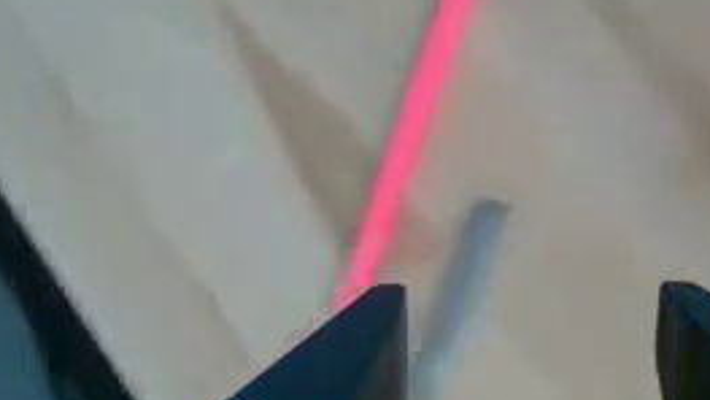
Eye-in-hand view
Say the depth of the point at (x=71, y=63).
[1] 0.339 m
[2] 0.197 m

1

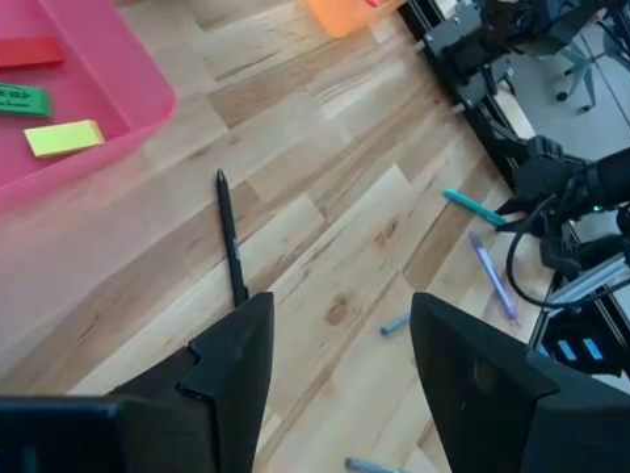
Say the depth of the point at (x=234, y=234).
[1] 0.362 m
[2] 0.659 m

1

